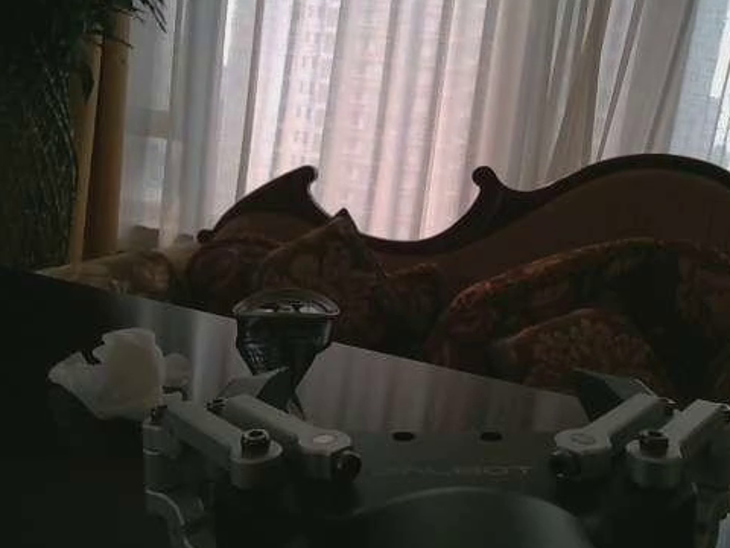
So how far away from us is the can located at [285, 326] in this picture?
~0.29 m
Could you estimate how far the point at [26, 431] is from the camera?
~0.35 m
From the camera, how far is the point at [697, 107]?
~2.01 m
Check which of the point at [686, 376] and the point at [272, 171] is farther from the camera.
The point at [272, 171]
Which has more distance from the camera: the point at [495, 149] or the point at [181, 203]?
The point at [181, 203]
